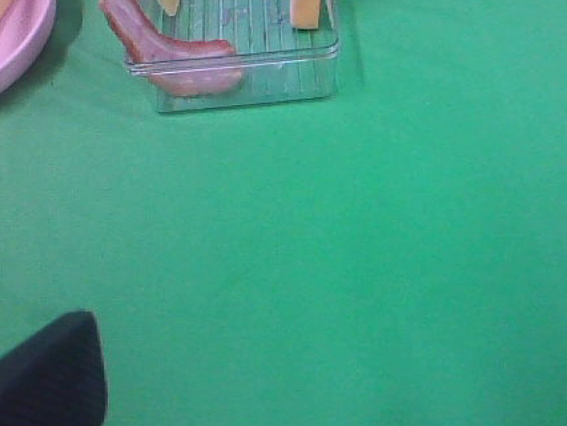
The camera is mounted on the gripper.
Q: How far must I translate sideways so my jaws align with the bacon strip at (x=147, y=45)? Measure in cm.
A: For the bacon strip at (x=147, y=45): 11.2 cm to the left.
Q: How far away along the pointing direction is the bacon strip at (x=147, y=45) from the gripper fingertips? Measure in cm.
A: About 32.2 cm.
